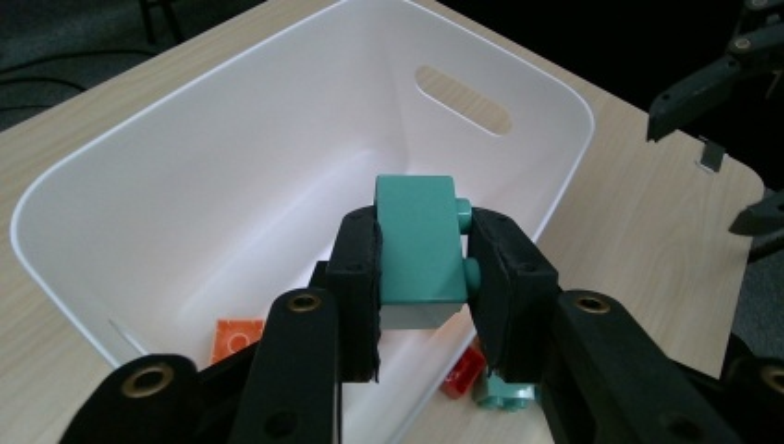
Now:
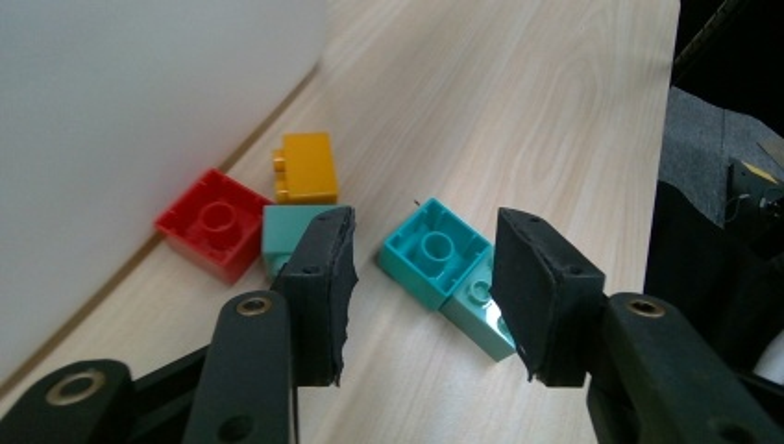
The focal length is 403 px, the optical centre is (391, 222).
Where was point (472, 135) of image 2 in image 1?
hidden
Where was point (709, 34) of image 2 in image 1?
[782, 240]
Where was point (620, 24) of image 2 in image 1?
[709, 210]
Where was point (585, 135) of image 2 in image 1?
[672, 313]
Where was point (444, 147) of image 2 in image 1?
hidden
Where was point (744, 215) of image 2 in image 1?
out of view
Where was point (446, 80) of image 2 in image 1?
[575, 257]
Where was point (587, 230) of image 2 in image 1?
hidden
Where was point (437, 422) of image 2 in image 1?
out of view
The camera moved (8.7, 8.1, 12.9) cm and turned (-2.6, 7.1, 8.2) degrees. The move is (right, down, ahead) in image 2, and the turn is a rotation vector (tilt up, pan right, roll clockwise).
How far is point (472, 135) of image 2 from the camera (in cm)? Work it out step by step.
Match in image 1: hidden, so can't triangulate
Estimated depth: about 22.5 cm
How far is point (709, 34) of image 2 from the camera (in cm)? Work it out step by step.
Match in image 1: (782, 240)
Lens distortion: small
With the camera's turn undone = (782, 240) rotated by (2.6, -7.1, -8.2) degrees = (693, 174)
Parallax in y = 174 - 34 = 140 px
Pixels from centre = 174 - 222 = -48 px
Depth = (focal length * move down - pixels from centre * move ahead) / parallax = (403 * 8.1 - (-48) * 12.9) / 140 = (3264.3 - (-619.2)) / 140 = 3883.5 / 140 = 27.7 cm
